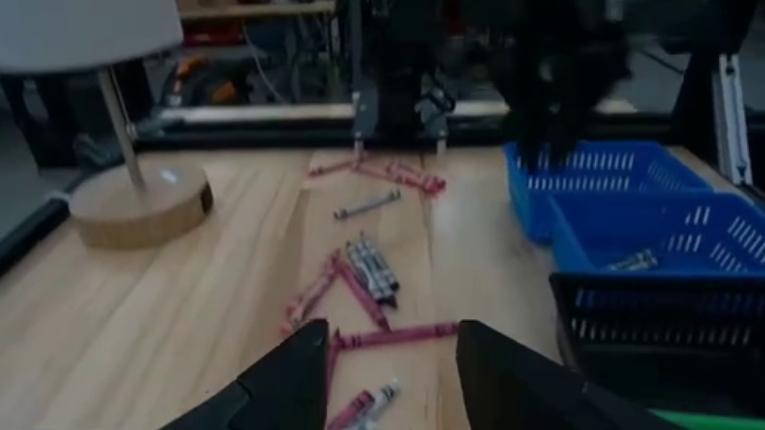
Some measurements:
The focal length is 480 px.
<question>Which of the pinkish crayon located at (355, 410) or the grey crayon located at (391, 197) leaves more empty space between itself and the top of the image?</question>
<answer>the pinkish crayon</answer>
<question>Which is nearer to bumping into the bottom border of the picture: the pinkish crayon located at (355, 410) or the grey crayon located at (391, 197)?</question>
<answer>the pinkish crayon</answer>
<question>Would the horizontal pixel coordinate of the centre be larger than that of the blue tray located at (710, 235)?</question>
<answer>no</answer>
